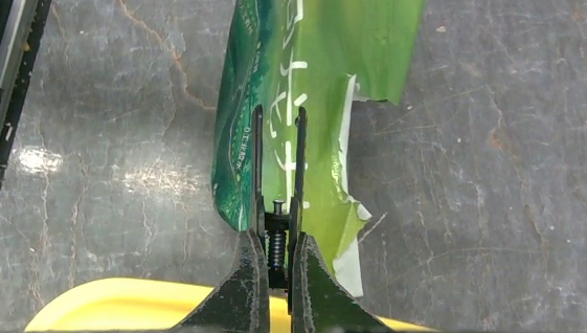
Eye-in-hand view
Not the pixel distance, the real one: how far is the spot at pixel (190, 114) from the spot at pixel (104, 182)? (in centimetres) Return JSON.
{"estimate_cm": 9.6}

What's the range from the camera to the spot at pixel (122, 147)? (in centimetres) Return JSON.
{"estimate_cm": 39.7}

How far is the spot at pixel (70, 110) from me, looking through this camera? (in centimetres) Return JSON.
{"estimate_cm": 39.9}

